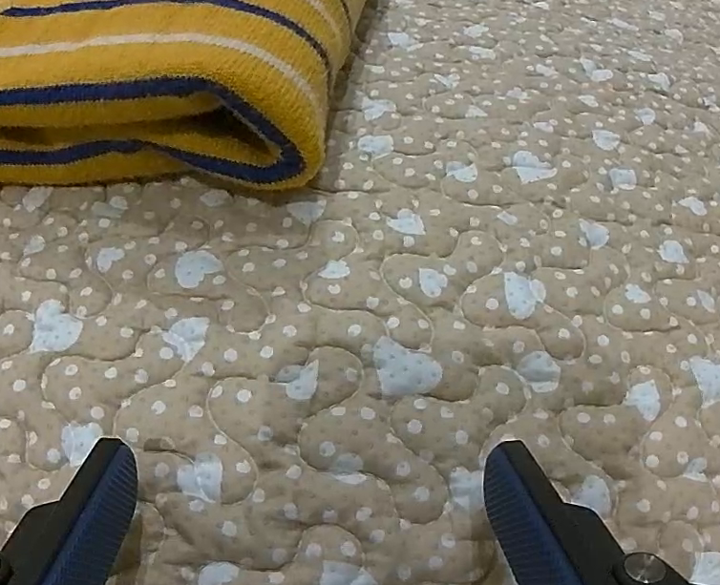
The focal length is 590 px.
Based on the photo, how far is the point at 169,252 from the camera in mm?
169

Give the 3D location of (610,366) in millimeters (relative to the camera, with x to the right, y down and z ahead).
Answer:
(71, 21, 155)

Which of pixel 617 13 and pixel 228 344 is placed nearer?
pixel 228 344

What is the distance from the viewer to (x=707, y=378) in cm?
15.5

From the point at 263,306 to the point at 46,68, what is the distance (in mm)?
101

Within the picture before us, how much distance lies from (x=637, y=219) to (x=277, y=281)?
13.0 cm

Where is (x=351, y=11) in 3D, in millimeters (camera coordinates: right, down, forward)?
(-2, -109, 211)

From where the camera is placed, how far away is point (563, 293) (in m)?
0.17

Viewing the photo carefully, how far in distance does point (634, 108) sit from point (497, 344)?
6.39 inches

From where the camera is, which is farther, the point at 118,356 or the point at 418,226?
the point at 418,226

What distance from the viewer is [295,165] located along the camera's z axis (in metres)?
0.17

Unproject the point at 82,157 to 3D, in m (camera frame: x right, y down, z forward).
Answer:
(-0.090, -0.045, 0.174)

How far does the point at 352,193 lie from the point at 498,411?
0.08 meters

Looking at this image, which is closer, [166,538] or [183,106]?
[166,538]

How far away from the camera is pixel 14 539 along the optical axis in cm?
7.6

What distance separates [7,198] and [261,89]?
0.354 feet

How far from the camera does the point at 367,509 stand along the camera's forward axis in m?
0.13

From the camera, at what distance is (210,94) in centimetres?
14.8

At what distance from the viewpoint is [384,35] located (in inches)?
10.14

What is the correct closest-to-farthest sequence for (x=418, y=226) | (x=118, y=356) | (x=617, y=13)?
(x=118, y=356), (x=418, y=226), (x=617, y=13)

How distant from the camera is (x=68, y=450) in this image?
0.12m

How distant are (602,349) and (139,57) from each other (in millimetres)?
154

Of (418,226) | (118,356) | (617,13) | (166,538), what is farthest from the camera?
(617,13)
